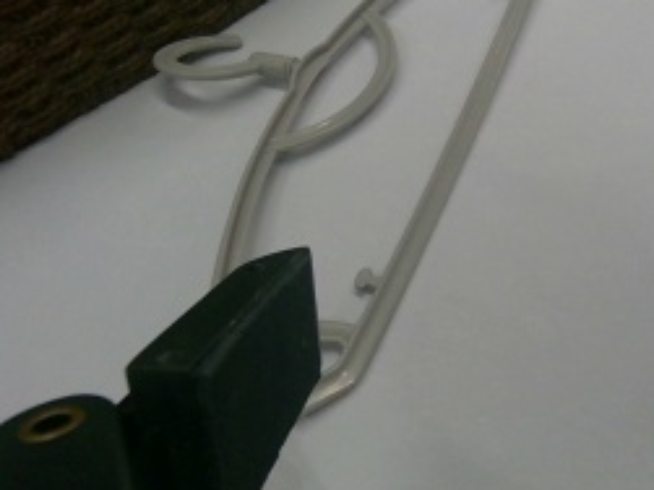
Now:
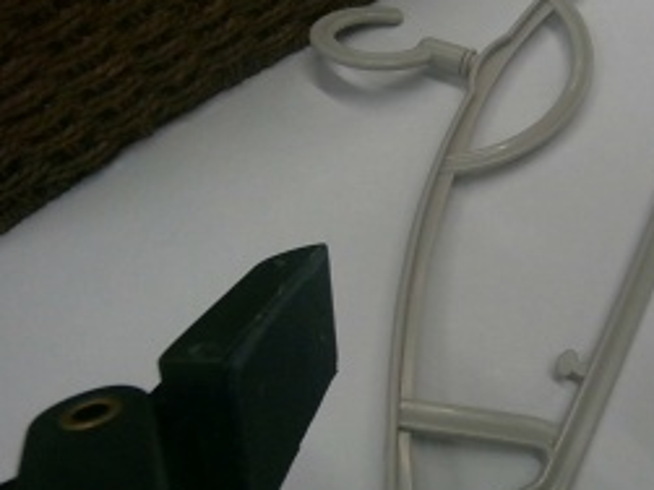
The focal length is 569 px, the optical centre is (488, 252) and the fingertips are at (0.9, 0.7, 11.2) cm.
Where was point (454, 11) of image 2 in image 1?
[285, 32]
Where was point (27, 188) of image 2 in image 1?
out of view
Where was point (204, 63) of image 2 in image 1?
[57, 89]
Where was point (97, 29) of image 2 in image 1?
out of view
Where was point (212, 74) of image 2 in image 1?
[66, 99]
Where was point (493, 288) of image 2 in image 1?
[307, 233]
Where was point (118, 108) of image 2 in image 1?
out of view
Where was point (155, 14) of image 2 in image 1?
[2, 46]
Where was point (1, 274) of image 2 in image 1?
out of view
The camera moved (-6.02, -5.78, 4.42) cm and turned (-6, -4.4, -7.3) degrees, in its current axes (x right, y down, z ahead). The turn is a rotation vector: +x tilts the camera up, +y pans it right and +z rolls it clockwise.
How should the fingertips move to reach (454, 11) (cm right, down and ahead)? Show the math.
In image 1: (285, 32)
Lens distortion: small
Corrected for the turn = (285, 32) rotated by (6, 4.4, 7.3) degrees = (358, -56)
Parallax in x = 358 - 454 = -96 px
Pixels from centre = 358 - 488 = -130 px
Depth = (focal length * move right - pixels from centre * move ahead) / parallax = (569 * (-6.02) - (-130) * 4.42) / (-96) = (-3425.38 - (-574.6)) / (-96) = -2850.78 / (-96) = 29.7 cm
Right of the camera = (x - centre x) * depth / focal length = (454 - 488) * 29.7 / 569 = -1.8 cm
Down from the camera = (y - centre y) * depth / focal length = (11 - 252) * 29.7 / 569 = -12.6 cm
From the fingertips = (right, down, depth) - fingertips = (-1.8, -12.6, 29.7) - (0.9, 0.7, 11.2) = (-2.7, -13.3, 18.5) cm
Is that point where the fingertips would close? no
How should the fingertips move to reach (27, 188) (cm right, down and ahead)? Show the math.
In image 1: out of view, so can't triangulate
Depth ≈ 23.4 cm
Right of the camera ≈ -19.2 cm
Down from the camera ≈ -2.6 cm
From the fingertips = (right, down, depth) - fingertips = (-19.2, -2.6, 23.4) - (0.9, 0.7, 11.2) = (-20.1, -3.3, 12.2) cm
Is that point where the fingertips would close? no
